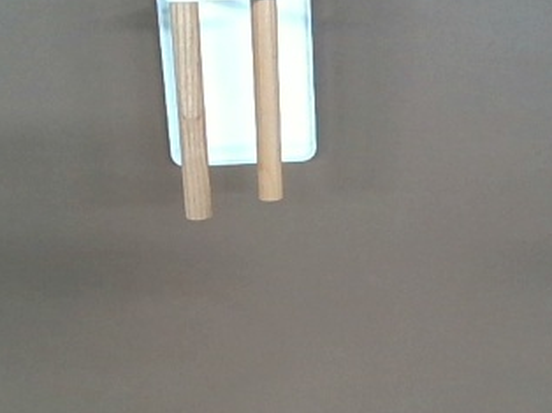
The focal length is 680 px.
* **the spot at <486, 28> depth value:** 47.7cm
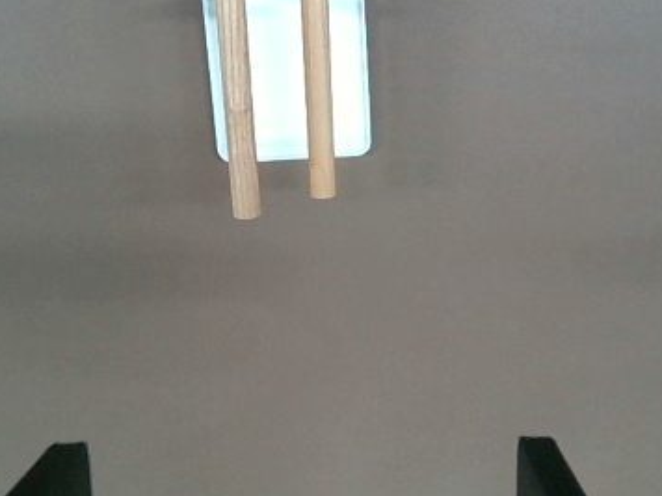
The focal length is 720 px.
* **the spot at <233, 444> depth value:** 58.0cm
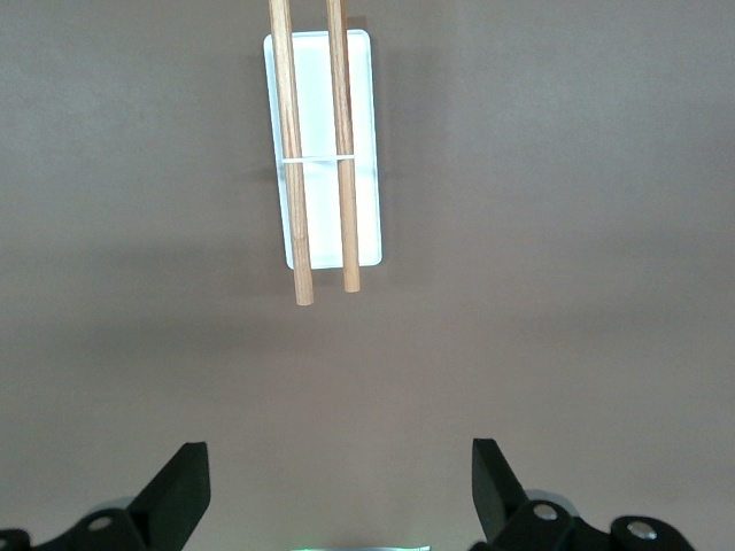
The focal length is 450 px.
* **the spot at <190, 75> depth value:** 44.7cm
